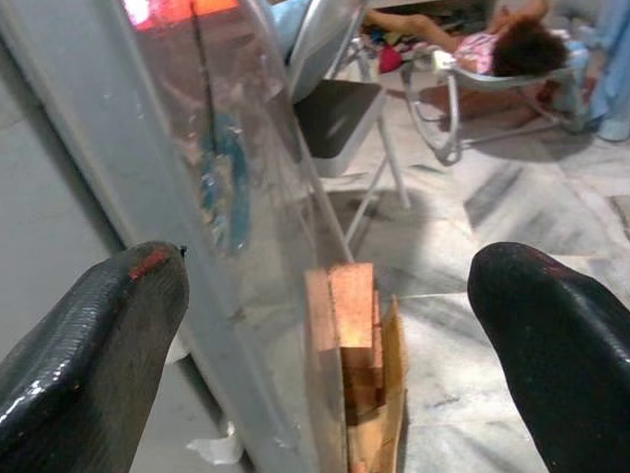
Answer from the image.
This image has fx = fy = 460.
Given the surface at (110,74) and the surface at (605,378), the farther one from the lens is the surface at (110,74).
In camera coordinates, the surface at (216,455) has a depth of 32.2 centimeters.
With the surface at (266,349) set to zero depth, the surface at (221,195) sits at -4.9 centimeters.
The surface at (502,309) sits 9.0 centimeters from the camera.
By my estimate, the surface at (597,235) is 116.4 centimeters from the camera.
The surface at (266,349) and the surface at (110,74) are 17.9 centimeters apart.
